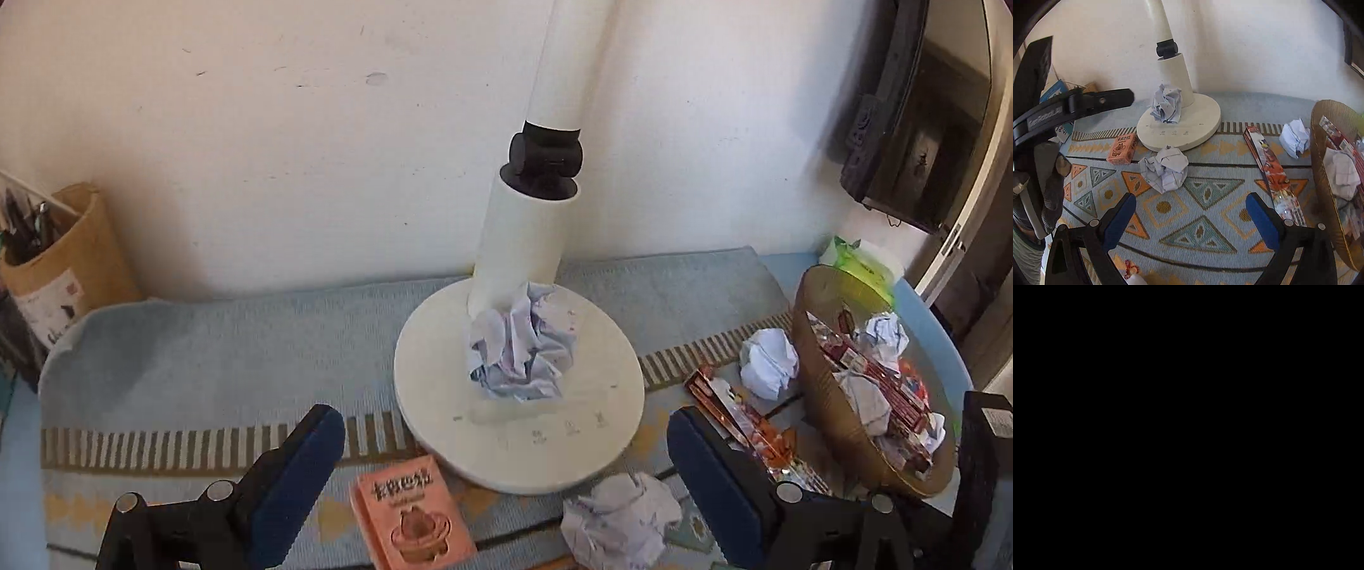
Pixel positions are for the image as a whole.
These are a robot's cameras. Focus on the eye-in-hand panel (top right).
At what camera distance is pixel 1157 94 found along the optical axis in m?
0.199

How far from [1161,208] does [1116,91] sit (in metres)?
0.139

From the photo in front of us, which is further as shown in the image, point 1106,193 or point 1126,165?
point 1126,165

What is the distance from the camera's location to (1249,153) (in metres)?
0.179

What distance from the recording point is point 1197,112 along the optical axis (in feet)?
0.745

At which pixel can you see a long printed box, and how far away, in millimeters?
(1274,173), 135 millimeters

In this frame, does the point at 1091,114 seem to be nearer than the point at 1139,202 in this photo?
Yes

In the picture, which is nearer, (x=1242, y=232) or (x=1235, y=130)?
(x=1242, y=232)

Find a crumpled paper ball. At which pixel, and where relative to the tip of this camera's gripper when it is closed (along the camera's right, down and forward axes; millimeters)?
(1164,170), offset (-31, -19, 28)

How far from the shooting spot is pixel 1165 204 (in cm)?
15.8

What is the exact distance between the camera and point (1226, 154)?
18.6cm

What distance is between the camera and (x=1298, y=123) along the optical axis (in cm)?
13.9

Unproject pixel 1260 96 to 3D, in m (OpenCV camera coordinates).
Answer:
(0.156, -0.130, 0.250)

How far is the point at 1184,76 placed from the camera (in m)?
0.202

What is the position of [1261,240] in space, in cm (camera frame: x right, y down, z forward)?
(7.7, 9.2, 11.0)

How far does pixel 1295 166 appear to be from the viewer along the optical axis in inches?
5.88

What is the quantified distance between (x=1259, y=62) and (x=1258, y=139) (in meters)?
0.179

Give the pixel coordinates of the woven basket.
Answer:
(1320, 166)

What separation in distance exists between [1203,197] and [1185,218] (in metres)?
0.033

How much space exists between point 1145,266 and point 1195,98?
0.293 metres
